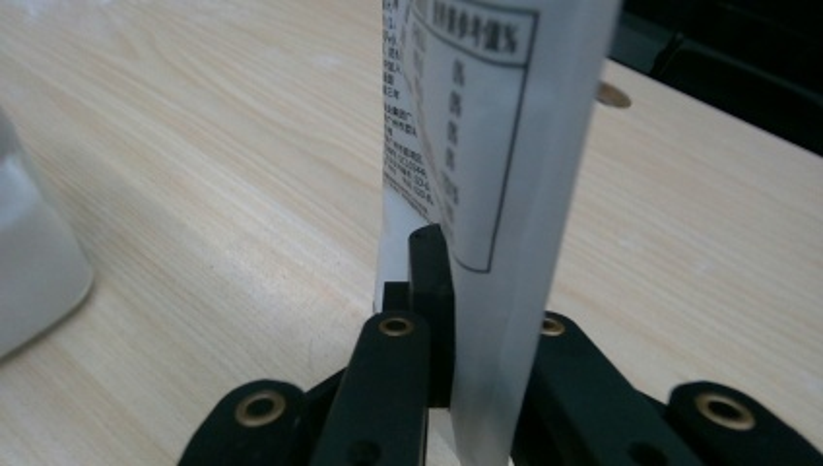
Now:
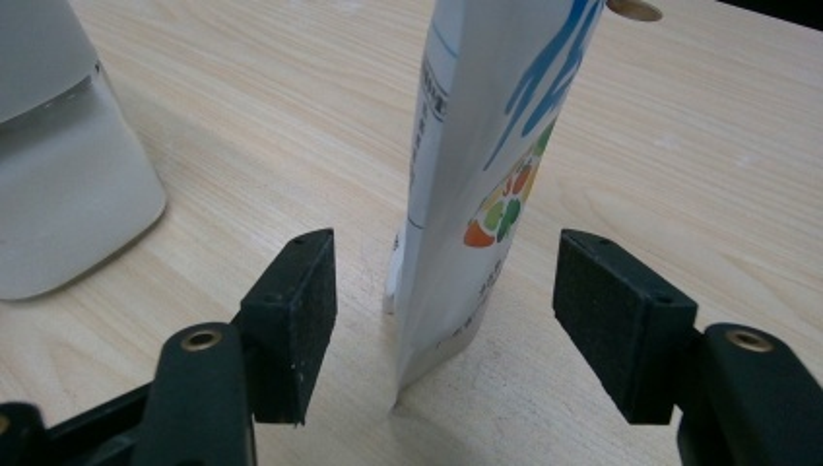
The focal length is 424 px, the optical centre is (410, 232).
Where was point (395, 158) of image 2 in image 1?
[356, 243]
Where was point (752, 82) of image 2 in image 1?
[710, 182]
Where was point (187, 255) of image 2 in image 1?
[107, 352]
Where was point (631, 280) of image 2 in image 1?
on the gripper
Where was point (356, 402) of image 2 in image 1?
out of view
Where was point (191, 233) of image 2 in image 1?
[116, 324]
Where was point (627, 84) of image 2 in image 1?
[596, 174]
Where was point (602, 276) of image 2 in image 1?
on the gripper
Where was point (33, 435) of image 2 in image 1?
on the gripper
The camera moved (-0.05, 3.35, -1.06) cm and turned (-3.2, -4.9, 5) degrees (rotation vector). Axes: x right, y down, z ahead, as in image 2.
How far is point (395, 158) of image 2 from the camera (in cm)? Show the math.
In image 1: (356, 243)
Lens distortion: small
Without the rotation = (356, 243) rotated by (3.2, 4.9, -5) degrees = (393, 222)
Disparity in y = 222 - 158 = 64 px
Pixels from centre = 222 - 232 = -10 px
Depth = (focal length * move down - pixels from centre * move ahead) / disparity = (424 * 3.35 - (-10) * (-1.06)) / 64 = (1420.4 - 10.6) / 64 = 1409.8 / 64 = 22.0 cm
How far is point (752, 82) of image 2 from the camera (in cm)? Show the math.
In image 1: (710, 182)
Lens distortion: small
Without the rotation = (710, 182) rotated by (3.2, 4.9, -5) degrees = (764, 124)
Disparity in y = 124 - 82 = 42 px
Pixels from centre = 124 - 232 = -108 px
Depth = (focal length * move down - pixels from centre * move ahead) / disparity = (424 * 3.35 - (-108) * (-1.06)) / 42 = (1420.4 - 114.48) / 42 = 1305.92 / 42 = 31.1 cm
